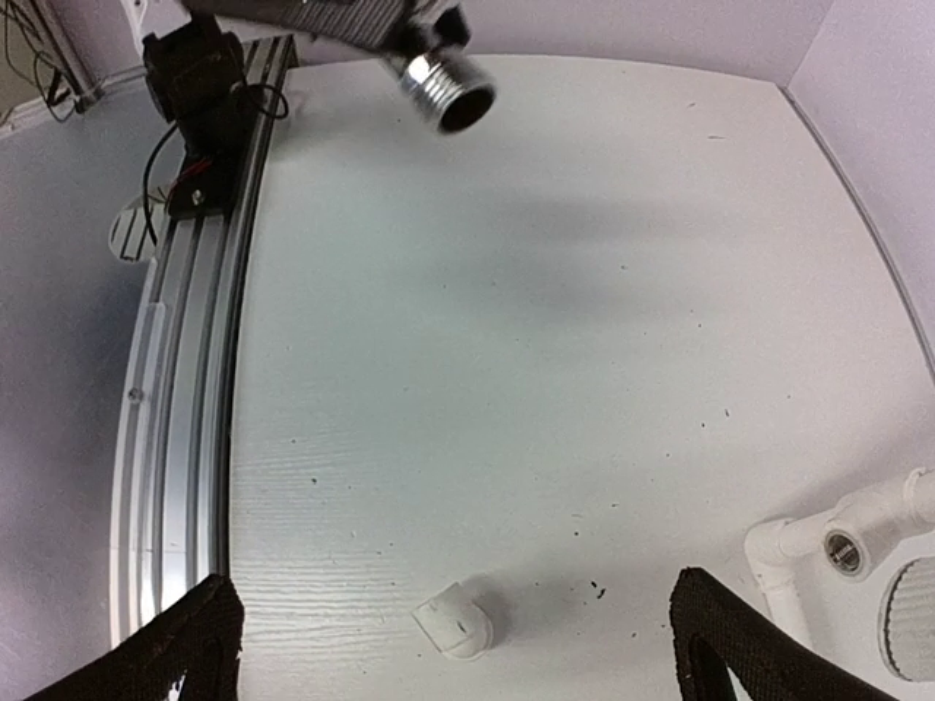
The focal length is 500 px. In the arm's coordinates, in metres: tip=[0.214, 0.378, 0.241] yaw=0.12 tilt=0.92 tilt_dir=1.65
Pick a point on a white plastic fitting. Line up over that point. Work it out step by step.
White plastic fitting: pixel (858, 532)
Spot straight below the gripper: (445, 591)
Offset right in the image ≈ 0.192 m
Offset up in the image ≈ 0.004 m
Image right, in the arm's axes = (cos(yaw), sin(yaw)) = (cos(0.12), sin(0.12)) = (0.993, 0.120)
Image up, in the arm's axes = (-sin(yaw), cos(yaw)) = (-0.120, 0.993)
Move = offset right × image right + offset up × image up = 0.192 × (0.993, 0.120) + 0.004 × (-0.120, 0.993) = (0.190, 0.027) m
New position = tip + move = (0.214, 0.378) + (0.190, 0.027) = (0.404, 0.405) m
Length of the move = √(0.190² + 0.027²) = 0.192 m
Lined up already (within 0.02 m)? 0.192 ≥ 0.02, so no
